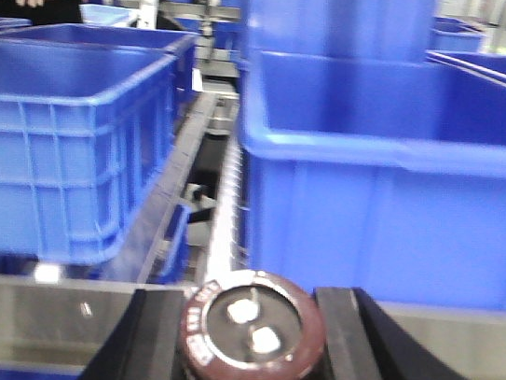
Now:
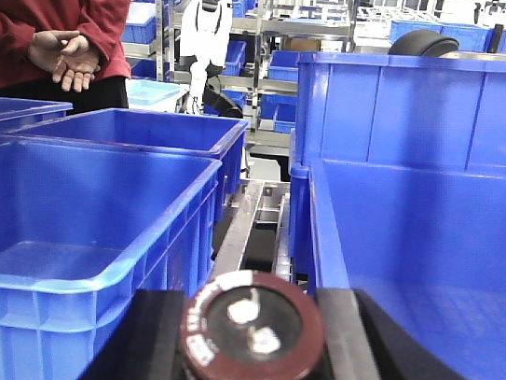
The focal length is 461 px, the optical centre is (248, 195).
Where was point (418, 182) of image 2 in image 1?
[337, 70]
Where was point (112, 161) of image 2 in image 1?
[77, 58]
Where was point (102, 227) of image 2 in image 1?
hidden
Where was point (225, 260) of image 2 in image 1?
[182, 143]
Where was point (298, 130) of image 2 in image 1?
[240, 30]
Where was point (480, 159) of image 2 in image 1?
[384, 51]
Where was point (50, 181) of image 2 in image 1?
[24, 79]
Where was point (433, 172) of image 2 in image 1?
[349, 60]
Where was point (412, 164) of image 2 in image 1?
[331, 55]
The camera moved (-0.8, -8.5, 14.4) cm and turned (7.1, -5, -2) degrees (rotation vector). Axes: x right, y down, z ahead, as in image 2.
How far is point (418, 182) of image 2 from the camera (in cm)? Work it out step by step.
Match in image 1: (337, 70)
Lens distortion: small
With the camera's turn undone = (337, 70) rotated by (-7.1, 5, 2) degrees = (380, 132)
Disparity in y = 132 − 182 = -50 px
Pixels from centre = 132 − 195 = -63 px
Depth = (focal length × move down − pixels from centre × move ahead) / disparity = (461 × (-8.5) − (-63) × 14.4) / (-50) = (-3918.5 − (-907.2)) / (-50) = -3011.3 / (-50) = 60.2 cm
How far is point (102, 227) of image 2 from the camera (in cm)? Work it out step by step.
Match in image 1: hidden, so can't triangulate
Depth ≈ 69.3 cm
